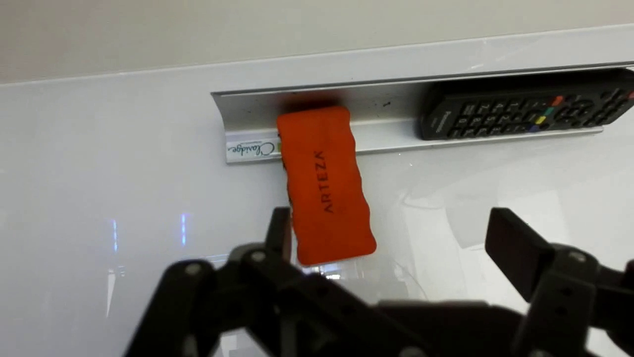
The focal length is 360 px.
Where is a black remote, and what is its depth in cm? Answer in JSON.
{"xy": [515, 106], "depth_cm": 25.7}
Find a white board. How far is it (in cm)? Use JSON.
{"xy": [99, 183], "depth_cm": 28.5}
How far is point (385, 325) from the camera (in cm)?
7.7
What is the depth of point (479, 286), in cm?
27.6
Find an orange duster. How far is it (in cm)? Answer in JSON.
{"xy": [329, 186], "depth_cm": 25.6}
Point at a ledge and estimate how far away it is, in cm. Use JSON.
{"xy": [252, 114], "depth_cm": 26.8}
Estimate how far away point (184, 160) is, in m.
0.290
